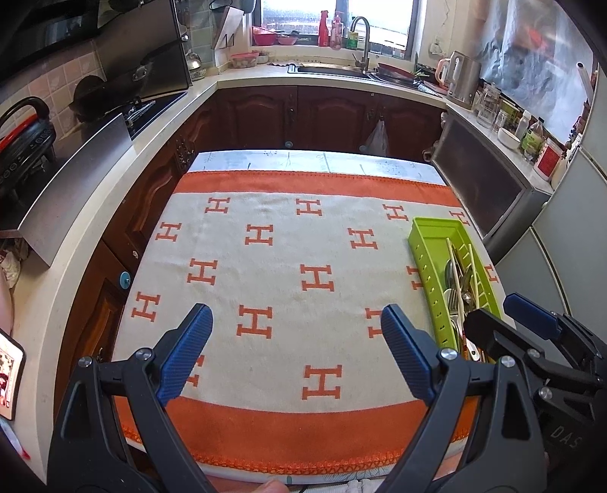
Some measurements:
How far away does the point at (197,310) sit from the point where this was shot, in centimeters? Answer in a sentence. From where the picture was taken, the point at (197,310) is about 10.2 cm away.
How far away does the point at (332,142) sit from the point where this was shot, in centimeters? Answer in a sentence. From where the picture was taken, the point at (332,142) is about 105.5 cm away.
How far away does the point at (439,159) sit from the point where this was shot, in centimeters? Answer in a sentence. From where the picture was taken, the point at (439,159) is about 97.8 cm away.
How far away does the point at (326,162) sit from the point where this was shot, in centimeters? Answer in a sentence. From where the picture was taken, the point at (326,162) is about 54.6 cm away.
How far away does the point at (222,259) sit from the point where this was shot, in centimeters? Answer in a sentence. From where the picture was taken, the point at (222,259) is about 35.3 cm away.
